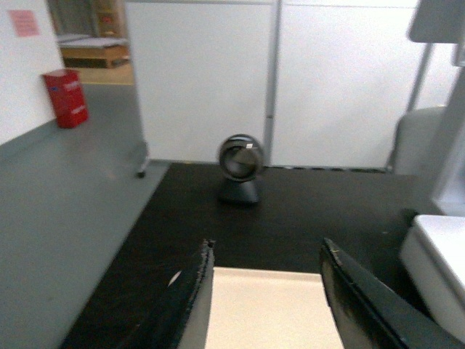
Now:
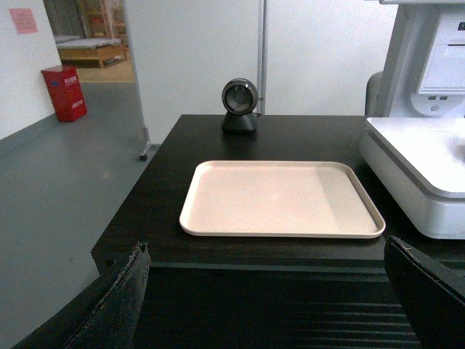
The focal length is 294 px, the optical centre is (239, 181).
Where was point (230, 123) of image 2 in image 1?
[227, 191]
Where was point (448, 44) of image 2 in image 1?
out of view
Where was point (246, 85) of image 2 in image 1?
[249, 145]
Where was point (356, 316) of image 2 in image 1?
out of view
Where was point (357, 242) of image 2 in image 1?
out of view
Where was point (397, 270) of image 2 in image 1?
on the gripper
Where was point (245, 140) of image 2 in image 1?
[245, 216]
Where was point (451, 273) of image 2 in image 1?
on the gripper
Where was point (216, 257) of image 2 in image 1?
out of view
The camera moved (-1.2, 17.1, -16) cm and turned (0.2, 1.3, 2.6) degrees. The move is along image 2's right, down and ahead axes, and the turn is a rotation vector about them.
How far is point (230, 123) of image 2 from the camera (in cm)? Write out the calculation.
Same point in image 1: (227, 191)
Lens distortion: small
With the camera's turn undone = (227, 191) rotated by (-0.2, -1.3, -2.6) degrees = (221, 193)
Shift in y = 193 - 123 = 70 px
Pixels from centre = 193 - 181 = 12 px
Depth = (focal length × move down - pixels from centre × move ahead) / shift = (294 × 17.1 - 12 × (-16)) / 70 = (5027.4 - (-192)) / 70 = 5219.4 / 70 = 74.6 cm
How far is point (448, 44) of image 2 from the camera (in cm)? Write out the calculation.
Same point in image 1: out of view, so can't triangulate
Estimated depth ≈ 56.2 cm
